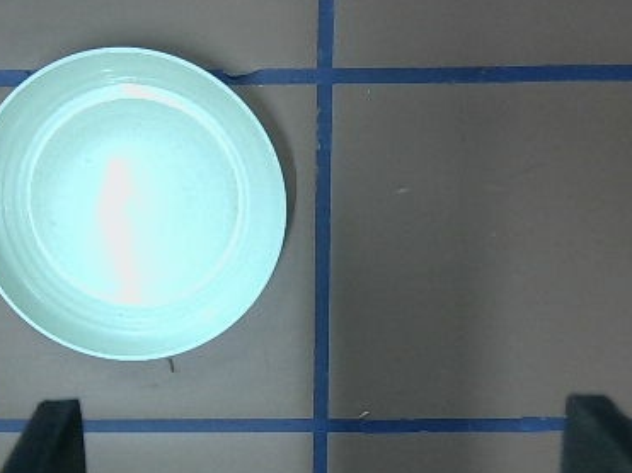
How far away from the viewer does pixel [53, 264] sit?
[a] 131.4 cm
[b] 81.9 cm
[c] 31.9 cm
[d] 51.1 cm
d
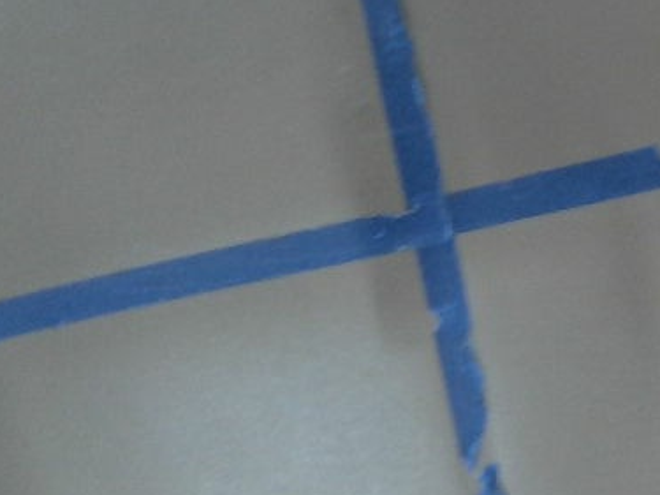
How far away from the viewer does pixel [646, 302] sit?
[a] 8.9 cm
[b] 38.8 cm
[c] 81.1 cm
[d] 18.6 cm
d
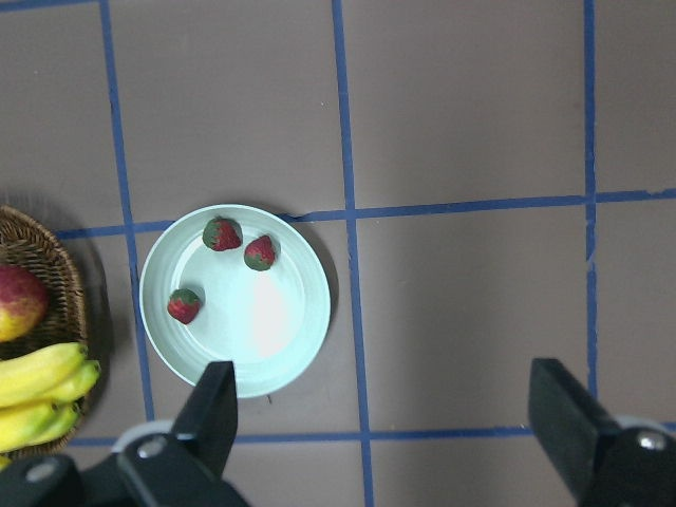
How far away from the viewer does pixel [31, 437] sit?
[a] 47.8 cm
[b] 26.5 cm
a
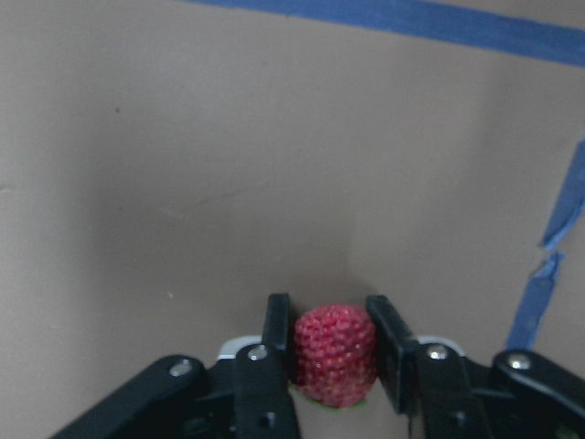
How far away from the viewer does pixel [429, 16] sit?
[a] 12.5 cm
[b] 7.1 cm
a
